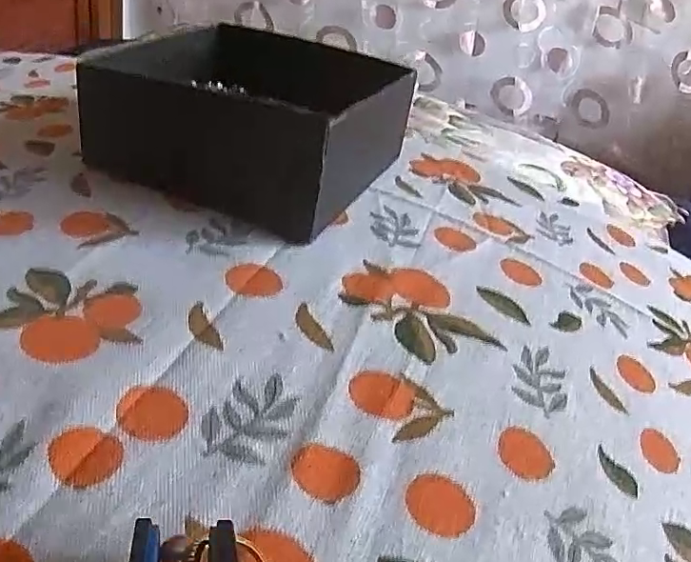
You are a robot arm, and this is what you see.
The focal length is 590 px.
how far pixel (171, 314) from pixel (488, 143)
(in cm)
113.7 centimetres
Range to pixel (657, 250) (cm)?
34.4 centimetres
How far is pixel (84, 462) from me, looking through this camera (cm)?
13.9 centimetres
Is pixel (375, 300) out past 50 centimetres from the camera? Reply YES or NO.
NO
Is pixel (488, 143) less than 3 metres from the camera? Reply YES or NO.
YES
